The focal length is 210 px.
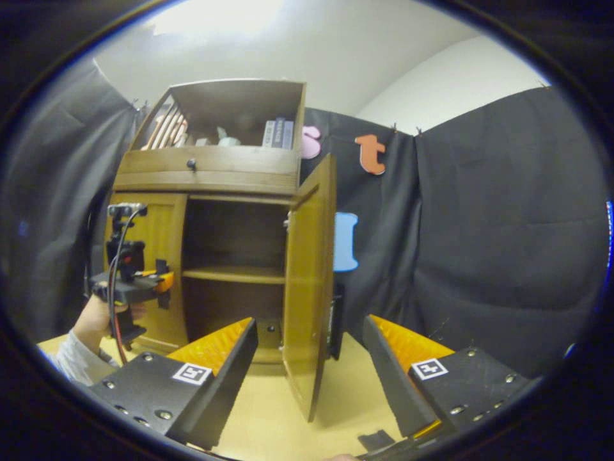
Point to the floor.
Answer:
(268, 417)

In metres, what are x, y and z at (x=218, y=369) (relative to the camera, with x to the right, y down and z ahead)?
(-0.045, 0.078, 0.073)

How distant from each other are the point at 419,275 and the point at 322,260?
3.342 ft

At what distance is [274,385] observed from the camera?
430 millimetres

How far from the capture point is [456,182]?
85.7 cm

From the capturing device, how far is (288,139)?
770 mm

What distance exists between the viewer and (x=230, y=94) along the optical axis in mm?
664

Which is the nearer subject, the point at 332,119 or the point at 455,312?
the point at 455,312

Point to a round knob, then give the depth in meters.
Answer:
(191,164), 0.454 meters

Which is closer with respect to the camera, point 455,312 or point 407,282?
point 455,312

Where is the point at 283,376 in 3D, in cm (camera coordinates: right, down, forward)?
(-7.6, 51.6, 48.0)

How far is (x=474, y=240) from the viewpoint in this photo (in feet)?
2.373

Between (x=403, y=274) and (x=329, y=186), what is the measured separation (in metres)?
0.996

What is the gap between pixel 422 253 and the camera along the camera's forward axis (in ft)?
3.331

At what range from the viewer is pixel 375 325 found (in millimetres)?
130

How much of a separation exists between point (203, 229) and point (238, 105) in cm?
66.8

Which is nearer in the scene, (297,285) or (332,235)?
(332,235)

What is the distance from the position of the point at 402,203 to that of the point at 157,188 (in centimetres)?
112.1

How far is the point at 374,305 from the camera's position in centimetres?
98.8
